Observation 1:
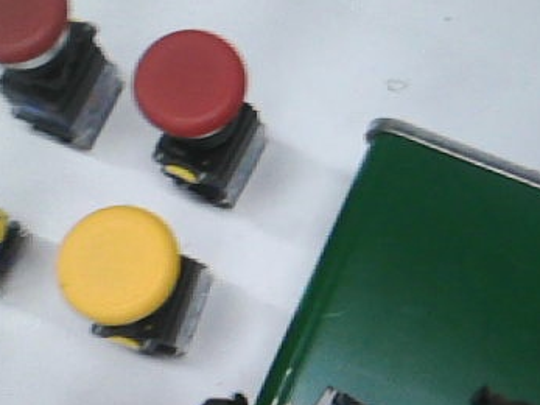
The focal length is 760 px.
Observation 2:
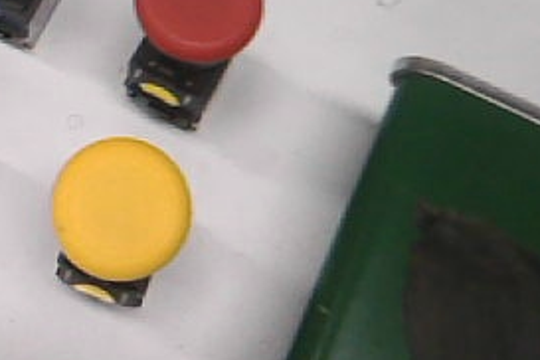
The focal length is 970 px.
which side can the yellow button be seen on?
left
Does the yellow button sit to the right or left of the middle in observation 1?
left
